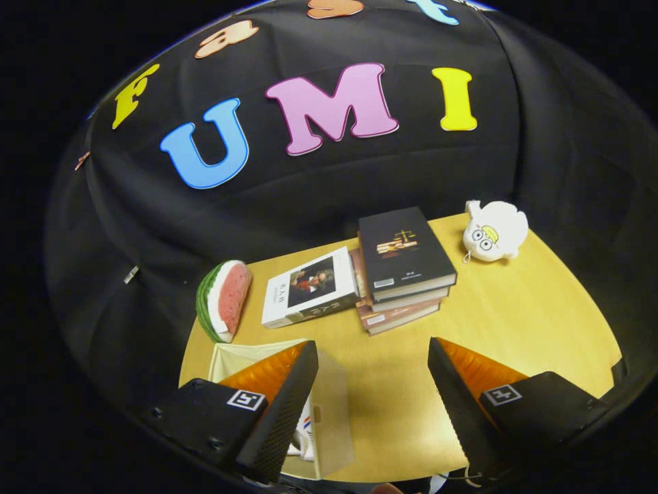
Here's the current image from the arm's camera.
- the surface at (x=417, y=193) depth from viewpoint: 74.9 cm
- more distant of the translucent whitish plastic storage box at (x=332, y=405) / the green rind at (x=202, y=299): the green rind
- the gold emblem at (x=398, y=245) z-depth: 46.4 cm
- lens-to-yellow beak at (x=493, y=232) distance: 42.7 cm
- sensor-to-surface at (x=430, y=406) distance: 26.4 cm
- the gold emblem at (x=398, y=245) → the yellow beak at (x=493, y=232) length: 24.3 cm
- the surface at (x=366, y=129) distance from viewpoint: 59.1 cm
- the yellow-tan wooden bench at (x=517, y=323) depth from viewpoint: 31.0 cm
